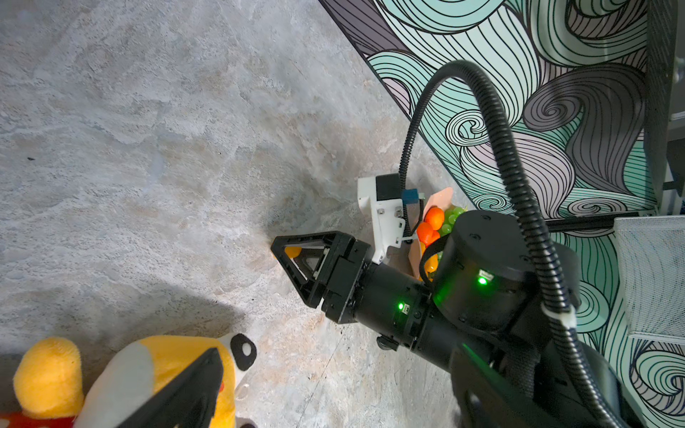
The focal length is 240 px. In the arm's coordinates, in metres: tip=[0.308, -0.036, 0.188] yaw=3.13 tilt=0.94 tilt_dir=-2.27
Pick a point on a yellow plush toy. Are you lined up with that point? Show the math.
Yellow plush toy: pixel (151, 361)
Going straight down, the gripper lands at: (208, 309)
Gap right in the image ≈ -0.046 m
Gap up in the image ≈ -0.022 m
Image right, in the arm's axes = (cos(yaw), sin(yaw)) = (cos(3.13), sin(3.13)) = (-1.000, 0.012)
Image up, in the arm's axes = (-sin(yaw), cos(yaw)) = (-0.012, -1.000)
Move = gap right × image right + gap up × image up = -0.046 × (-1.000, 0.012) + (-0.022) × (-0.012, -1.000) = (0.046, 0.021) m
Target = tip + move = (0.308, -0.036) + (0.046, 0.021) = (0.354, -0.015) m
Length of the move = √(0.046² + 0.021²) = 0.051 m
Lined up (within 0.02 m)? 0.051 ≥ 0.02, so no
